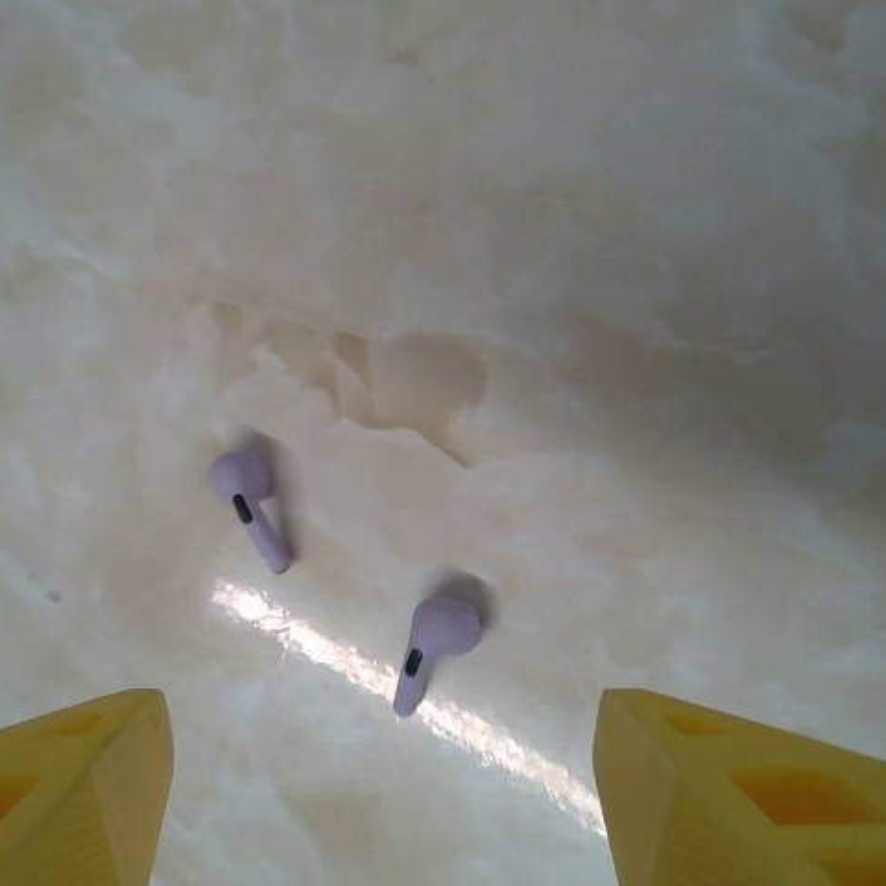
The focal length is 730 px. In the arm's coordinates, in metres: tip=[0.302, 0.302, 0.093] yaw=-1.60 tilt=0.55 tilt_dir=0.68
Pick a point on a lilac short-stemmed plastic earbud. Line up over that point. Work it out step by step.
Lilac short-stemmed plastic earbud: pixel (240, 475)
Spot straight below the gripper: (511, 589)
Error right in the picture ≈ -0.068 m
Error up in the picture ≈ 0.025 m
Picture right, in the arm's axes = (cos(yaw), sin(yaw)) = (cos(-1.60), sin(-1.60)) = (-0.029, -1.000)
Picture up, in the arm's axes = (-sin(yaw), cos(yaw)) = (1.000, -0.029)
Move = error right × picture right + error up × picture up = -0.068 × (-0.029, -1.000) + 0.025 × (1.000, -0.029) = (0.027, 0.067) m
New position = tip + move = (0.302, 0.302) + (0.027, 0.067) = (0.329, 0.369) m
Length of the move = √(0.027² + 0.067²) = 0.072 m
Already lined up (within 0.02 m)? 0.072 ≥ 0.02, so no
